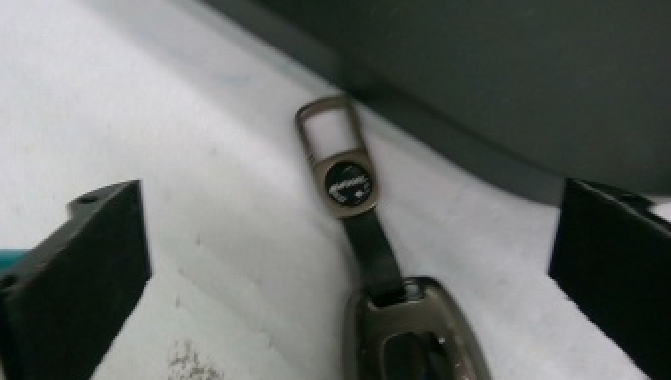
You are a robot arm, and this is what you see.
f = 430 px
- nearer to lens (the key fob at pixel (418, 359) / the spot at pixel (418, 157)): the key fob at pixel (418, 359)
